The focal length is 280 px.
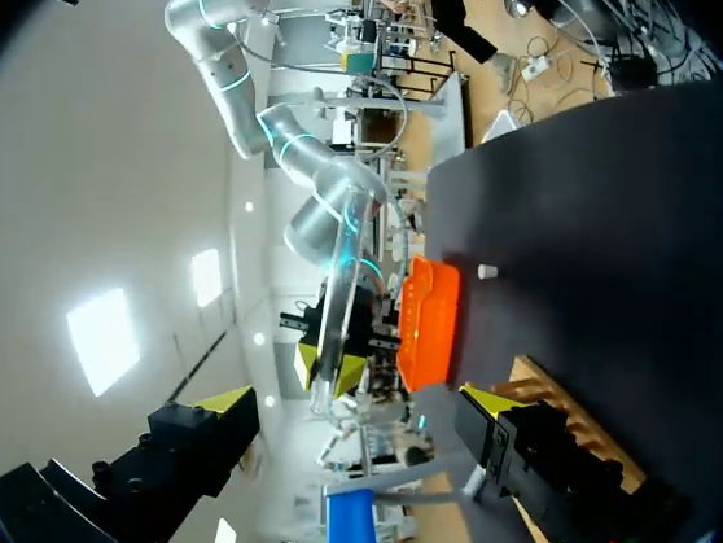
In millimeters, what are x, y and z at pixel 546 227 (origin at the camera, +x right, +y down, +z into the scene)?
(221, -56, 274)

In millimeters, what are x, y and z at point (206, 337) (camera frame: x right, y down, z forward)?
(-1849, 766, 2850)

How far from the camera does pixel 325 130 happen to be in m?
5.042

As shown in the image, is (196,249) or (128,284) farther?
(196,249)

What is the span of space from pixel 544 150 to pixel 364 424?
3.036 m

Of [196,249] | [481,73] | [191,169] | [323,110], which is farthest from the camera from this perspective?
[196,249]

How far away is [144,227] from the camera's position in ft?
5.763

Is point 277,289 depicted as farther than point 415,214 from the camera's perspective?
Yes

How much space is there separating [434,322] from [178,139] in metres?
2.924

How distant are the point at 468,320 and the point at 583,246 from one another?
307 mm

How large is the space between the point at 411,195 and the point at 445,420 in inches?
137.07

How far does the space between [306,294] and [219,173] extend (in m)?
3.040

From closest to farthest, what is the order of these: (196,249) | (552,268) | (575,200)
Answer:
(575,200)
(552,268)
(196,249)

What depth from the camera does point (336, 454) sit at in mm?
4541

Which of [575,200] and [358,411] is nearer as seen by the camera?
[575,200]

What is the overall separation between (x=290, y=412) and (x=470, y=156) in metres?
6.582

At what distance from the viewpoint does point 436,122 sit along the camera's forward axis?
230.9 cm

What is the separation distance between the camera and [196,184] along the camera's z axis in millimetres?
2616

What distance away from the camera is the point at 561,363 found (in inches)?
9.24

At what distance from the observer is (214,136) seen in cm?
289.0

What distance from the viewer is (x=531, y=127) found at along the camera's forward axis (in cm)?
27.1

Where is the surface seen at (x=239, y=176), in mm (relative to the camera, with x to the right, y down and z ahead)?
(-1846, -1472, 3736)

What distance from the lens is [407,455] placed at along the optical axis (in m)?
1.568
